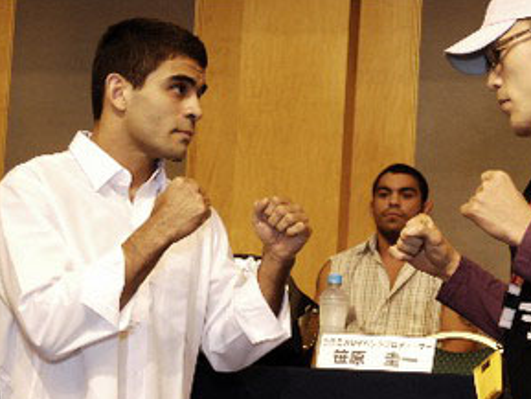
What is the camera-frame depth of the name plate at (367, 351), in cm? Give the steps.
Opposite edges: (315, 350), (434, 356)
Real span across the view ≈ 26.1 cm
Span in the image = √((434 - 315)² + (356 - 350)²) = 119 px
Focal length ≈ 1280 px
Depth = focal length · real span / span in the image = 1280 · 26.1 / 119 = 280.7 cm
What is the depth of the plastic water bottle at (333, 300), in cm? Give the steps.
Opposite edges: (333, 272), (333, 334)
Real span across the view ≈ 20.0 cm
Span in the image = 334 - 272 = 62 px
Depth = focal length · real span / span in the image = 1280 · 20.0 / 62 = 412.9 cm
